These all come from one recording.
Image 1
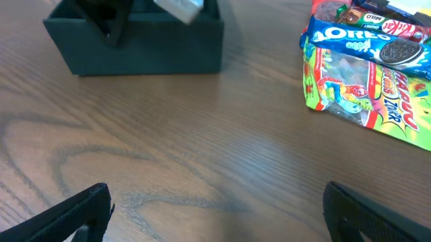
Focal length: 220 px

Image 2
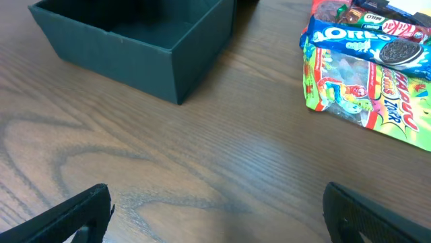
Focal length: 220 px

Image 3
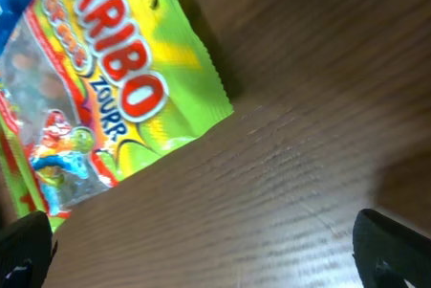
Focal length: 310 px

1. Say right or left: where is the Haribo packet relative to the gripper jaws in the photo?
left
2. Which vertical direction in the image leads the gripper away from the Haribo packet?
down
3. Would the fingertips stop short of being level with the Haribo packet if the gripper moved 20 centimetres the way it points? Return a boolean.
false
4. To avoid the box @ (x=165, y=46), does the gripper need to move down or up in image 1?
down
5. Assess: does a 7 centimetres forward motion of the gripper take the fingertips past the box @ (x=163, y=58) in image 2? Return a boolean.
false
